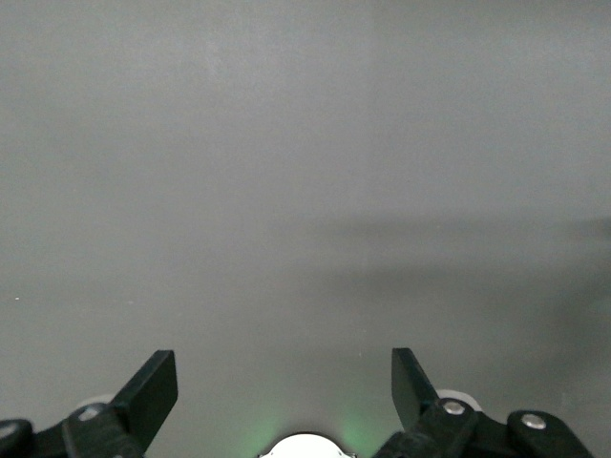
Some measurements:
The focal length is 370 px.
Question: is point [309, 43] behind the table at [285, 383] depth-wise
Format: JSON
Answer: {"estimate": false}

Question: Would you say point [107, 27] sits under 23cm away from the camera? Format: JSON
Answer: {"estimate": false}

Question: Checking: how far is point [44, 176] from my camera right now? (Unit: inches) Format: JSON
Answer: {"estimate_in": 22}

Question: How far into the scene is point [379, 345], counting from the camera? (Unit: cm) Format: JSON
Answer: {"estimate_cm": 62}

